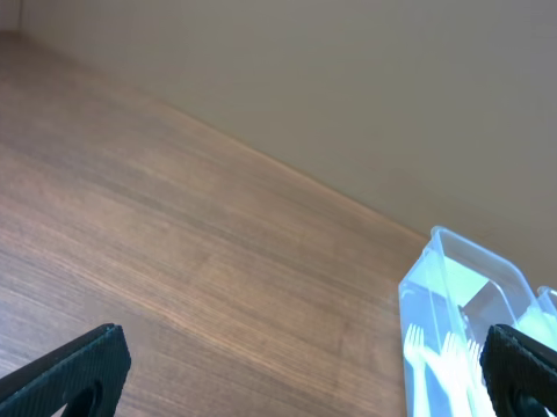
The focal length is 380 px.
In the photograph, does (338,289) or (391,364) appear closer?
(391,364)

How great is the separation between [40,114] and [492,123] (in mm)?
615

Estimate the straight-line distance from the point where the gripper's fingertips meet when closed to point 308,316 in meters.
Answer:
0.310

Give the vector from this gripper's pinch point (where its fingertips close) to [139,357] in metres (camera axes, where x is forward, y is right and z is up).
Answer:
(0.198, -0.111, -0.079)

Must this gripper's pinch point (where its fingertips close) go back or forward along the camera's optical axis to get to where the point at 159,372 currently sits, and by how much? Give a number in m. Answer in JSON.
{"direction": "forward", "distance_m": 0.194}

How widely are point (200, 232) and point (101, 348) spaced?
0.347m

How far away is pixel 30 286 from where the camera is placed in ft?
1.000

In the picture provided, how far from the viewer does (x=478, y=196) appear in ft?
1.953

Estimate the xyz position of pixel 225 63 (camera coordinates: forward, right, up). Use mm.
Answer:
(596, -81, 227)

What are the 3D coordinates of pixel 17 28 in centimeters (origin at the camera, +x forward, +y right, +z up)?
(64.1, -42.0, 29.3)

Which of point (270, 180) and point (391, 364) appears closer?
point (391, 364)

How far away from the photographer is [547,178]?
1.814 feet

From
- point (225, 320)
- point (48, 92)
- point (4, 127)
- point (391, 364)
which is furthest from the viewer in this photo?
point (48, 92)

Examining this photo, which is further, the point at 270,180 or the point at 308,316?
the point at 270,180

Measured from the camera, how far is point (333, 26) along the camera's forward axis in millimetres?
530

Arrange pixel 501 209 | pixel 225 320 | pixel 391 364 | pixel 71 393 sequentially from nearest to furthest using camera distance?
pixel 71 393 < pixel 225 320 < pixel 391 364 < pixel 501 209

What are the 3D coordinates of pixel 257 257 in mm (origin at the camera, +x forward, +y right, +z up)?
(435, -24, -56)

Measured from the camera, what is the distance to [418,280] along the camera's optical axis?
0.441m

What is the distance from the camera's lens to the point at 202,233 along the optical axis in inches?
16.98

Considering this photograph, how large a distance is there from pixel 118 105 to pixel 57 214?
26.3cm

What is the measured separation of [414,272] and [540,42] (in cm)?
35.0

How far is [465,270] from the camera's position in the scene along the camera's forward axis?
47.7cm

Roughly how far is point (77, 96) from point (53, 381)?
22.49 inches

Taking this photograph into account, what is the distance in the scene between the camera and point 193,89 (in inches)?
24.83

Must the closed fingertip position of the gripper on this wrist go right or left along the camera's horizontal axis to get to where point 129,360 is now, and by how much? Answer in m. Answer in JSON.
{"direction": "left", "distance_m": 0.045}

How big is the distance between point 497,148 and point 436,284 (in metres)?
0.290

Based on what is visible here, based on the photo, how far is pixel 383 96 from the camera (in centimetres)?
55.9
